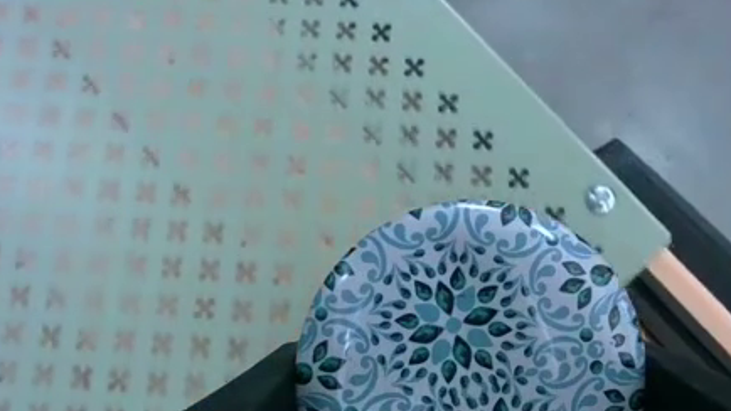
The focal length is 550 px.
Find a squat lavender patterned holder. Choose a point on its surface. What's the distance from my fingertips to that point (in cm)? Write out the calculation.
Where the fingertips would meet: at (478, 371), depth ≈ 10.9 cm
Squat lavender patterned holder: at (472, 342), depth ≈ 9.5 cm
Forward = object depth - fingertip depth = 9.5 - 10.9 = -1.4 cm
Right of the fingertips ≈ -0.2 cm
Down from the fingertips ≈ -0.7 cm
Straight-line distance = √(forward² + right² + down²) = √((-1.4)² + (-0.2)² + (-0.7)²) = 1.6 cm
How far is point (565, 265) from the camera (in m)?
0.095
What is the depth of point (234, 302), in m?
0.177
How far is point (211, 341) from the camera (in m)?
0.176
